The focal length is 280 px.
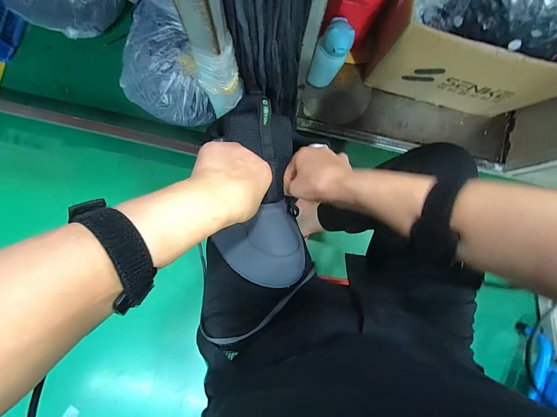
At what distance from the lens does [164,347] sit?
839mm

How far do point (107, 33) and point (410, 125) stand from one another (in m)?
0.939

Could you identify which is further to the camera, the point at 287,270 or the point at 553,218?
the point at 287,270

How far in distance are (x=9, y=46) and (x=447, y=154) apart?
1.230m

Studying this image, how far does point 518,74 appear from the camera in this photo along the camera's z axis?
0.567m

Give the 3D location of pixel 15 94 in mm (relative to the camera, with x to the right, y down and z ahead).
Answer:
(-810, -352, 859)

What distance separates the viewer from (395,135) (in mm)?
800

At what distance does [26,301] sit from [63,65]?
3.407ft

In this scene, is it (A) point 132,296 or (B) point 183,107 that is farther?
(B) point 183,107

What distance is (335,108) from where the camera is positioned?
2.578 ft

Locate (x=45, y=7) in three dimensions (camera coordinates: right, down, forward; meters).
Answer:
(-0.619, -0.536, 0.742)

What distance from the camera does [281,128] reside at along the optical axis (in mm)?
379

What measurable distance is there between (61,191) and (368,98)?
0.951m

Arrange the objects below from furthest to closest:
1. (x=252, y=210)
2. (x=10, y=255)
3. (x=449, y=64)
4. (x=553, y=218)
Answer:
(x=449, y=64) → (x=252, y=210) → (x=553, y=218) → (x=10, y=255)

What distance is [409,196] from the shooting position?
23.4 cm

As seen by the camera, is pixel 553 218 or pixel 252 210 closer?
pixel 553 218

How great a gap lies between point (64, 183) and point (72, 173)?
0.131 ft

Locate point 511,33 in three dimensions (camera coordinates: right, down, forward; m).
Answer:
(0.434, -0.328, 0.521)

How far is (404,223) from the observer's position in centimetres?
24.4

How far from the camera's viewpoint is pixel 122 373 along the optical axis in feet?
2.617

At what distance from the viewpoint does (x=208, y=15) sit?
0.223m

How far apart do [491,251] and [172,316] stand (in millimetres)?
872

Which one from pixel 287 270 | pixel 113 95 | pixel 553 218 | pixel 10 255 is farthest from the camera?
pixel 113 95
